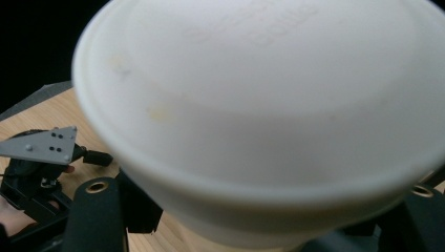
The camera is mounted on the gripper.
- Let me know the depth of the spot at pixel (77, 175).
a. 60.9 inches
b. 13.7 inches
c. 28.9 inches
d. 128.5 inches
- b.
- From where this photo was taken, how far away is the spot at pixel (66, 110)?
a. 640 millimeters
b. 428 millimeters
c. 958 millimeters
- b.
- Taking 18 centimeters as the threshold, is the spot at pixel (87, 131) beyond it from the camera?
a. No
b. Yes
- b.
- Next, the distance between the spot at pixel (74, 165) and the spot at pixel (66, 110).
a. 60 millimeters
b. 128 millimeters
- b.
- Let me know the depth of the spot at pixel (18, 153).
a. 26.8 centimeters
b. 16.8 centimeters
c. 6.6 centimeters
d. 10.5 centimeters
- a.
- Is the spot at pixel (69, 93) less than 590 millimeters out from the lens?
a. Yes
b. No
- a.
